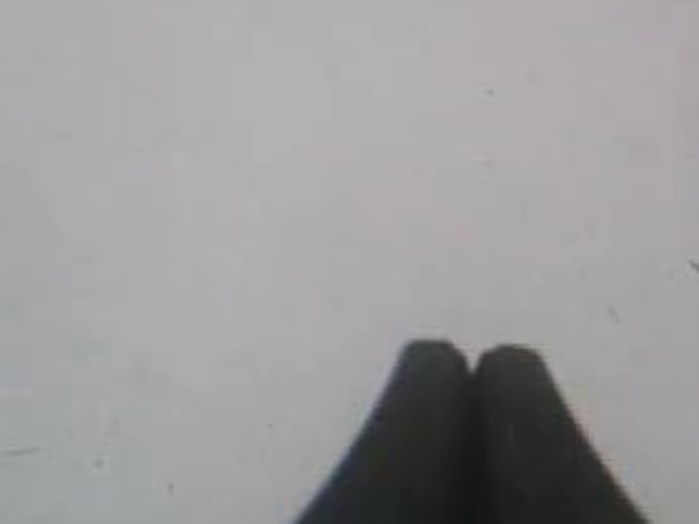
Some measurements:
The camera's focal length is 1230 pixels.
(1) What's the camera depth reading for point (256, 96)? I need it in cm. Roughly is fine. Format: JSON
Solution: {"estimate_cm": 43}
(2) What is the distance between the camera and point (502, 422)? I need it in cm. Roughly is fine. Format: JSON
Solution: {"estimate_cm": 10}
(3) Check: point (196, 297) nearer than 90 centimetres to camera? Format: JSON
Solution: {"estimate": true}
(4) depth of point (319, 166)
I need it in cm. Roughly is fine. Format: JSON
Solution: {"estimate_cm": 40}
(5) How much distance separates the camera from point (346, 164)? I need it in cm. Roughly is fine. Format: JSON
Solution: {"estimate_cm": 40}
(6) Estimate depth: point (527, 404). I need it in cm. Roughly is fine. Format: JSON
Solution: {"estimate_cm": 11}
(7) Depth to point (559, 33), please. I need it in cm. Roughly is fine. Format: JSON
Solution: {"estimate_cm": 46}
